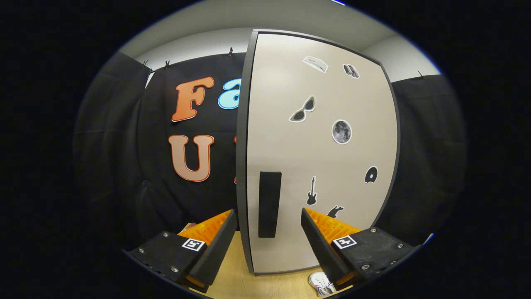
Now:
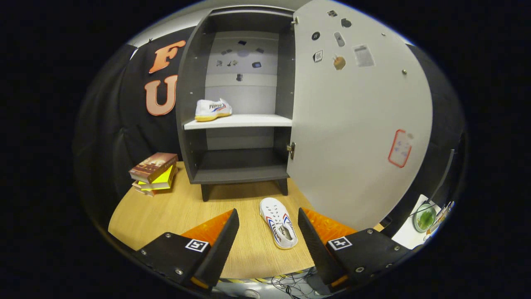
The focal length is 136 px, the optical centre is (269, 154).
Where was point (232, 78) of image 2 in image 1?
hidden
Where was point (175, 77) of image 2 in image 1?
[208, 138]
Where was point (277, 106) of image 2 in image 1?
hidden
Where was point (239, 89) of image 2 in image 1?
hidden
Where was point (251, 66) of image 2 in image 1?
hidden
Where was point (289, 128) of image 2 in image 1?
hidden
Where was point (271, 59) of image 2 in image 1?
hidden
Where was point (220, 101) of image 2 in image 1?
hidden
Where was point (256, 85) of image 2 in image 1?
hidden
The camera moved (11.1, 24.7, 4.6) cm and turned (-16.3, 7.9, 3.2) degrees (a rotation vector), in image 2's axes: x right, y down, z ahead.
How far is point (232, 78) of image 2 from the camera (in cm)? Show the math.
Same point in image 1: hidden, so can't triangulate
Estimated depth ≈ 51.8 cm
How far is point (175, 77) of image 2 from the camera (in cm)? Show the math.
Same point in image 1: (208, 138)
Lens distortion: too large to triangulate
Estimated depth ≈ 48.5 cm
